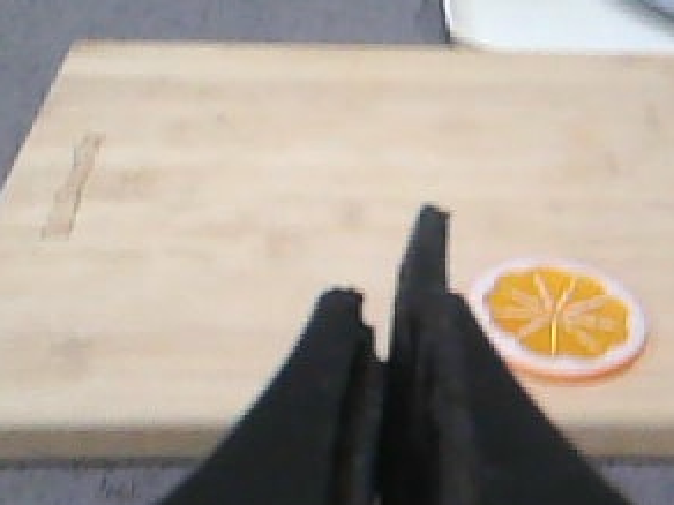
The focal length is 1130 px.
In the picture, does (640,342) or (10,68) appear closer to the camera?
(640,342)

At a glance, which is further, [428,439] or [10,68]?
[10,68]

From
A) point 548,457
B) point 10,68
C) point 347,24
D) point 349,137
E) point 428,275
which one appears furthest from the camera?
point 347,24

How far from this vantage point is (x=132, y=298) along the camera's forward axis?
372 mm

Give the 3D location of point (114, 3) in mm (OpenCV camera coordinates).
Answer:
(-120, -134, 605)

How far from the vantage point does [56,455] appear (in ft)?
1.103

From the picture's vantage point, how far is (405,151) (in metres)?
0.449

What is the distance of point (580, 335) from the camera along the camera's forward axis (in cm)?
35.2

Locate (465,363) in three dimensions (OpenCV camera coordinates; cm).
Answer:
(1.1, 1.0, 10.3)

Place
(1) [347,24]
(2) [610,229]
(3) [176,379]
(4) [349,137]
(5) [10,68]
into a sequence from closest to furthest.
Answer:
1. (3) [176,379]
2. (2) [610,229]
3. (4) [349,137]
4. (5) [10,68]
5. (1) [347,24]

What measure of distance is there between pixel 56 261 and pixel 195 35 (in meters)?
0.219

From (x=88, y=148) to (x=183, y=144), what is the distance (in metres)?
0.036

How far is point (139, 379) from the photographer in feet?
1.128

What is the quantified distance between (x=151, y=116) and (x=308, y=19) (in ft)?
0.501

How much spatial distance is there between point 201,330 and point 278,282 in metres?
0.033

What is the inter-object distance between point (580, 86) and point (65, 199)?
22.7cm

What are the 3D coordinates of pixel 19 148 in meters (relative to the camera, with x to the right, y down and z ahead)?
(-0.132, -0.044, 0.482)

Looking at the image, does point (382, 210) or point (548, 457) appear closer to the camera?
point (548, 457)

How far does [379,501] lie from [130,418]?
0.225 metres

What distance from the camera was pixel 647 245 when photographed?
0.398 metres

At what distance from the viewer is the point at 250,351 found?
1.158ft

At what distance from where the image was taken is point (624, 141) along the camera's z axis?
1.496 ft

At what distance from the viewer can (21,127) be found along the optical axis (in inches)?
19.53
